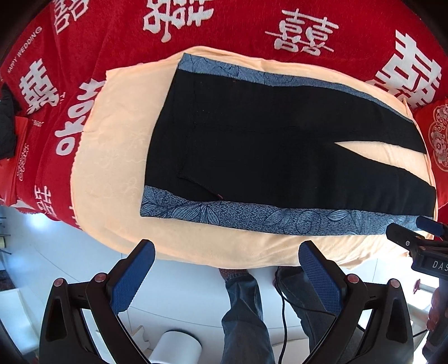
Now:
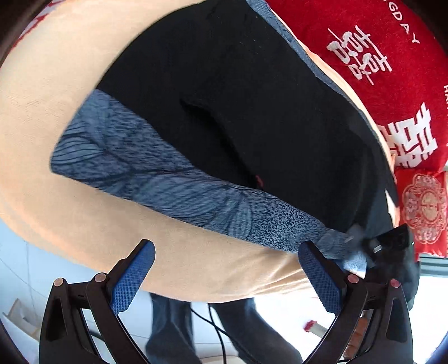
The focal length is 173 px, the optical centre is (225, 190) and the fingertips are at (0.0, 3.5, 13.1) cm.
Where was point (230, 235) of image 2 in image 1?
[212, 224]
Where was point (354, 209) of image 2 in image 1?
[313, 187]
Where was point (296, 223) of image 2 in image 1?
[242, 212]
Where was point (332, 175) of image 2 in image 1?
[277, 172]
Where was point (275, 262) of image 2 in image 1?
[258, 235]
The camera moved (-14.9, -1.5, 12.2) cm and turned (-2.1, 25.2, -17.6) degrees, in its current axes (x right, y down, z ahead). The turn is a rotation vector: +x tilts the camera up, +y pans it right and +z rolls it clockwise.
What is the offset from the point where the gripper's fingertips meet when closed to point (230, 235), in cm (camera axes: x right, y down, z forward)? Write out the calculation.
Match in image 1: (212, 224)
Lens distortion: small
Without the rotation = (212, 224) rotated by (2.1, -25.2, 17.6) degrees = (118, 203)
Disparity in x = 118 - 230 = -112 px
Pixels from centre = 118 - 225 = -107 px
Depth = (focal length × move right - pixels from centre × move ahead) / disparity = (173 × (-14.9) - (-107) × 12.2) / (-112) = (-2577.7 - (-1305.4)) / (-112) = -1272.3 / (-112) = 11.4 cm
Right of the camera = (x - centre x) × depth / focal length = (230 - 225) × 11.4 / 173 = 0.3 cm
Down from the camera = (y - centre y) × depth / focal length = (235 - 190) × 11.4 / 173 = 3.0 cm
From the fingertips = (right, down, depth) - fingertips = (0.3, 3.0, 11.4) - (0.0, 3.5, 13.1) = (0.3, -0.5, -1.7) cm
Would closing now pinch that exact spot? yes
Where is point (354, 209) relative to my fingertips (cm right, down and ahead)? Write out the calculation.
Match in image 1: (313, 187)
Lens distortion: too large to triangulate
Depth ≈ 18.3 cm
Right of the camera ≈ 17.2 cm
Down from the camera ≈ 2.5 cm
From the fingertips = (right, down, depth) - fingertips = (17.2, 2.5, 18.3) - (0.0, 3.5, 13.1) = (17.2, -1.0, 5.2) cm
Would closing now pinch that exact spot? no
